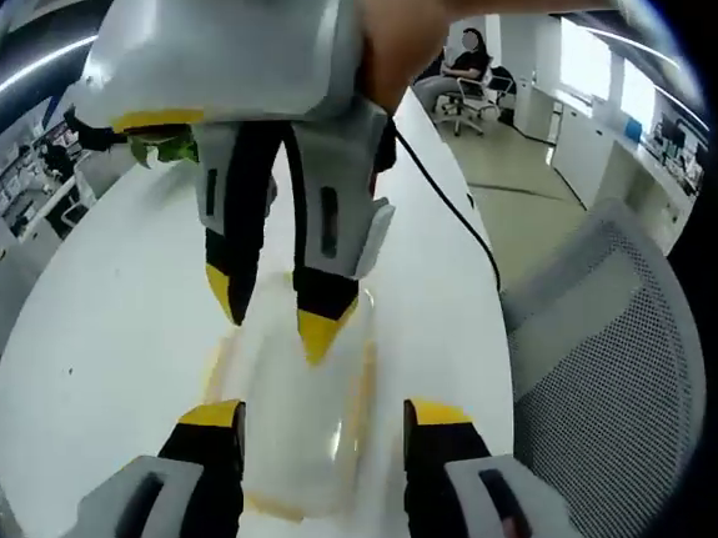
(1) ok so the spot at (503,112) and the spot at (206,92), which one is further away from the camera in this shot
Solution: The spot at (503,112)
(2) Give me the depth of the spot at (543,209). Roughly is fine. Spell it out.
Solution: Six feet
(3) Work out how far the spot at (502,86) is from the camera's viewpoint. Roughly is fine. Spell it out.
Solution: Seven feet
